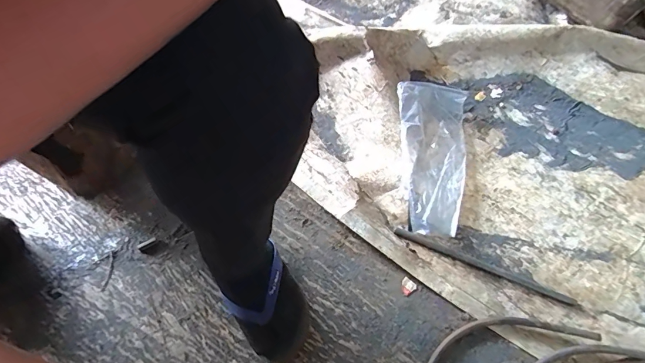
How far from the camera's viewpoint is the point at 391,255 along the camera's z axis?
624 millimetres

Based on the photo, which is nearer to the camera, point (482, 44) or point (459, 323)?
point (459, 323)

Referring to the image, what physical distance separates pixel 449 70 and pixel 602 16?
30.5 cm

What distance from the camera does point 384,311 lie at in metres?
0.594

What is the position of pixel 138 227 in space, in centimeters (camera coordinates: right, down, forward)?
(-31.4, 7.8, 64.3)

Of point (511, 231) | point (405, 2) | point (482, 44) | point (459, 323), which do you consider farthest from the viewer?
point (405, 2)

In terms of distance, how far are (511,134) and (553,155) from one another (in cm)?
8.4

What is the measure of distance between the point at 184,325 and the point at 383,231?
352mm

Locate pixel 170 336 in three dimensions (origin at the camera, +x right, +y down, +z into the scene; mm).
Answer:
(-232, 236, 571)

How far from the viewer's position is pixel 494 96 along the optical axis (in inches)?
30.35

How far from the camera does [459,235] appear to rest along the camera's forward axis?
25.47 inches

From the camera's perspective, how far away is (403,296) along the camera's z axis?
1.975 ft

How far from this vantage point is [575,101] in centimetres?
74.3

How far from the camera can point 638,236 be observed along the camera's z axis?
63.5 cm

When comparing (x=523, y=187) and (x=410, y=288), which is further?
(x=523, y=187)

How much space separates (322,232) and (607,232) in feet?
1.593

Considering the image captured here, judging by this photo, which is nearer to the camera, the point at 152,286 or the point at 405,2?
the point at 152,286

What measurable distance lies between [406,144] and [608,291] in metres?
0.396

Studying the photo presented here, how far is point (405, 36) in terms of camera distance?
77.2cm

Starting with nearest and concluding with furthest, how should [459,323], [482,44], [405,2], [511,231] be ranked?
[459,323], [511,231], [482,44], [405,2]

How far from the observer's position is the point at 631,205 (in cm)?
66.0

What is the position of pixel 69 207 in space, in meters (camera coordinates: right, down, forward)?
(-0.445, 0.045, 0.660)

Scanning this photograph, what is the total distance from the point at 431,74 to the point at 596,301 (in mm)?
493
